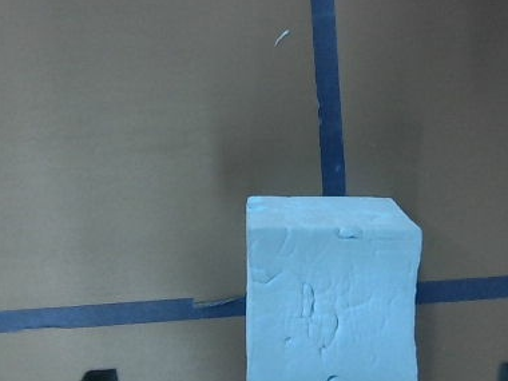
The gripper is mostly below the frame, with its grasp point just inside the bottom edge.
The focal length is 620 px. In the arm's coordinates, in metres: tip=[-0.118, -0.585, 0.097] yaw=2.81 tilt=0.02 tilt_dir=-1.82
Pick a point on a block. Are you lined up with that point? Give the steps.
Block: at (330, 261)
Going straight down, the gripper lands at: (294, 314)
Offset right in the image: about 0.013 m
Offset up in the image: about 0.018 m
Image right, in the arm's axes = (cos(yaw), sin(yaw)) = (cos(2.81), sin(2.81)) = (-0.946, 0.326)
Image up, in the arm's axes = (-sin(yaw), cos(yaw)) = (-0.326, -0.946)
Move = offset right * image right + offset up * image up = 0.013 * (-0.946, 0.326) + 0.018 * (-0.326, -0.946) = (-0.018, -0.013) m
New position = tip + move = (-0.118, -0.585) + (-0.018, -0.013) = (-0.136, -0.598) m
Length of the move = sqrt((-0.018)^2 + (-0.013)^2) = 0.022 m
Lined up (within 0.02 m)? 0.022 >= 0.02, so no
